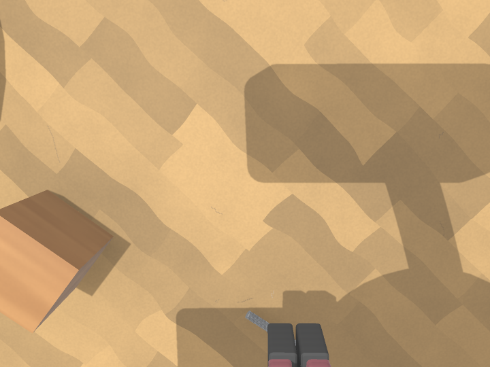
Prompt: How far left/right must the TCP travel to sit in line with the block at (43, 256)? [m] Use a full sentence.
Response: The off-center distance of the block at (43, 256) from the gripper centerline is 0.068 m to the left.

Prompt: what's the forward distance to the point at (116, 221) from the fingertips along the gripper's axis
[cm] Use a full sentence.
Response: Depth-wise, along the approach, the point at (116, 221) lies in front of the fingers by 2.6 cm.

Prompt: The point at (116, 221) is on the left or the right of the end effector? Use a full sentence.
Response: From the hand's current position, the point at (116, 221) is to the left.

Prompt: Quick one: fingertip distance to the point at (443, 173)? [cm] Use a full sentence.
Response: The straight-line distance between the gripper tips and the point at (443, 173) is 7.4 cm.

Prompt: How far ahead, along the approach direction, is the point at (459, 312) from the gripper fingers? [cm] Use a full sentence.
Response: For the fingertips to be even with the point at (459, 312), the arm must advance 2.8 cm.

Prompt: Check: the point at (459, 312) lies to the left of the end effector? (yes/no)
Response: No.

